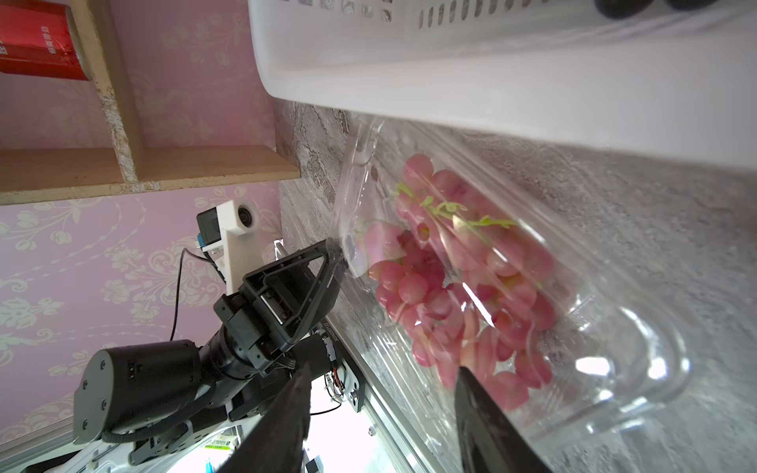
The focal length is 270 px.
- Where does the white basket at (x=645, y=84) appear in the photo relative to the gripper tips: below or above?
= Above.
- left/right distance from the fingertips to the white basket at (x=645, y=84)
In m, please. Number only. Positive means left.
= -0.036
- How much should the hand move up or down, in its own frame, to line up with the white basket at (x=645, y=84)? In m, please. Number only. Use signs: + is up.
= 0.088
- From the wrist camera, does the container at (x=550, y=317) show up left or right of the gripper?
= right
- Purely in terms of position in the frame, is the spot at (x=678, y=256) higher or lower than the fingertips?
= Higher.
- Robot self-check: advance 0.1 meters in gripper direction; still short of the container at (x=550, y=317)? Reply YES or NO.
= NO.
